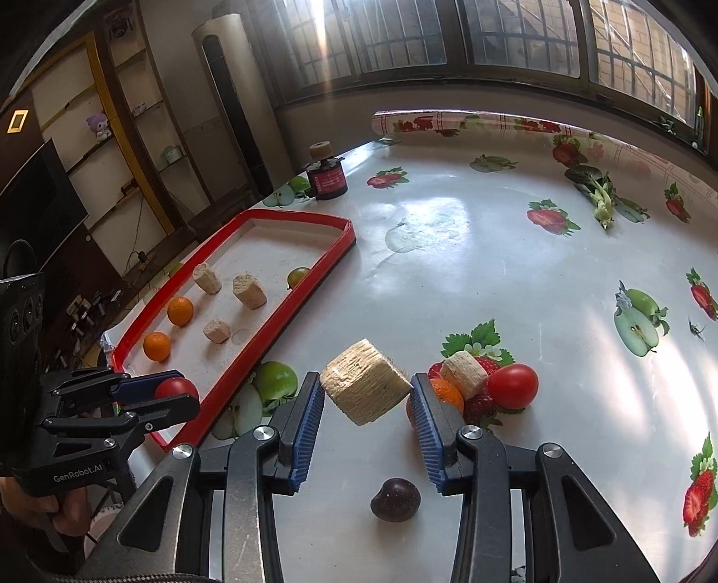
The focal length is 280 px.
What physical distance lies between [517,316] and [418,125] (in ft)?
1.487

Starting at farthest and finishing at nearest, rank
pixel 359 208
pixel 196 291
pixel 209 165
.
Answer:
pixel 209 165 > pixel 359 208 > pixel 196 291

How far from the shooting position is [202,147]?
5.284 ft

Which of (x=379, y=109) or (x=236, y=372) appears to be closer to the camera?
(x=236, y=372)

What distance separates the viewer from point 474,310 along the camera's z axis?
225mm

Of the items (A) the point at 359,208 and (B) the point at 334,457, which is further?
(A) the point at 359,208

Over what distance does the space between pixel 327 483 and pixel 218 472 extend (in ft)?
0.392

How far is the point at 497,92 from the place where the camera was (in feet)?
2.968

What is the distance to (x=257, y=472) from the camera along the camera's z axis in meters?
0.059

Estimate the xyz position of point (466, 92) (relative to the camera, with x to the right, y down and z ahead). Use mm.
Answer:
(493, -945, 1002)

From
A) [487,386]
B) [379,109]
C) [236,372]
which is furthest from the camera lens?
[379,109]

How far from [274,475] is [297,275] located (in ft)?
0.739

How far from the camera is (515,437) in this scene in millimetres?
145

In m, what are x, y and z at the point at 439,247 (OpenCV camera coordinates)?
(0.087, -0.048, 0.293)

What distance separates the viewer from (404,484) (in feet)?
0.422

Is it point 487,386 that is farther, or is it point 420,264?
point 420,264

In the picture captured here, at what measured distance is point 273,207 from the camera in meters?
0.448

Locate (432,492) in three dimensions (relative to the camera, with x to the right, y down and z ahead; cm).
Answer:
(4.5, 12.3, 13.5)

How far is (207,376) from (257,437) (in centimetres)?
20.2

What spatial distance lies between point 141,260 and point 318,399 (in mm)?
2066

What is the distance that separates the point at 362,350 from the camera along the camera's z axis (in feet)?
0.372

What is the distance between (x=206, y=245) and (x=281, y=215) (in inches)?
4.73

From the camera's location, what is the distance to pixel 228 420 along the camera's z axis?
20.0cm
